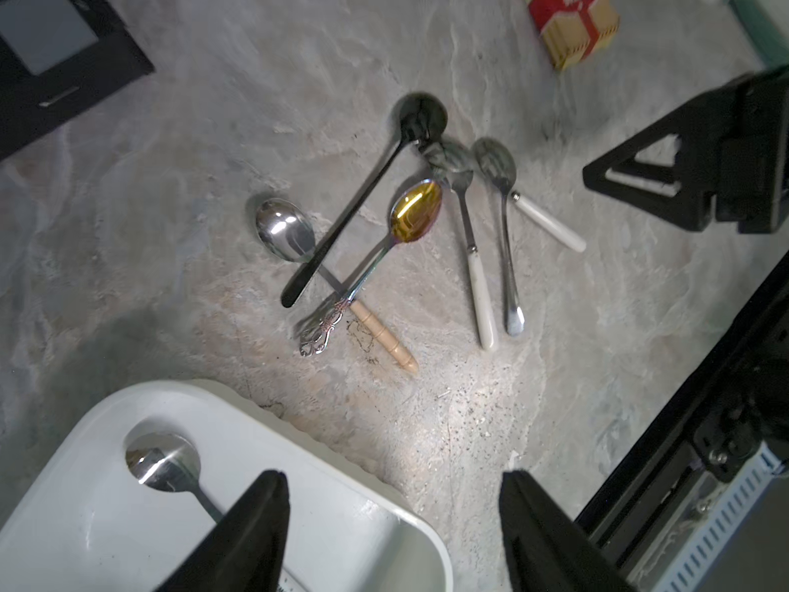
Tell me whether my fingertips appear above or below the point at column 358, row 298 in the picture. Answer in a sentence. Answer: The fingertips appear below the point at column 358, row 298 in the picture.
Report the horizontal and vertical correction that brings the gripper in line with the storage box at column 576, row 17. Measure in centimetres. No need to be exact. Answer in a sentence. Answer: For the TCP to aim directly at the storage box, the required in-plane correction is 17 cm to the right and 16 cm up.
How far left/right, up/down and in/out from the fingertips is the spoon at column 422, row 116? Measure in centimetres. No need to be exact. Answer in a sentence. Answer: Seen from the gripper's frame, the fingertips reach the spoon at column 422, row 116 by moving 2 cm to the right, 9 cm up and 27 cm forward.
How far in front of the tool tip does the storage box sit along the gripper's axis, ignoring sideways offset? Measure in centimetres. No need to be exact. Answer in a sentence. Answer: Looking down the gripper's axis, the fingertips are behind the storage box by 32 cm.
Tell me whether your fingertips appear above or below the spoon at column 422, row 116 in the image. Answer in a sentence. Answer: In the image, the fingertips are below the spoon at column 422, row 116.
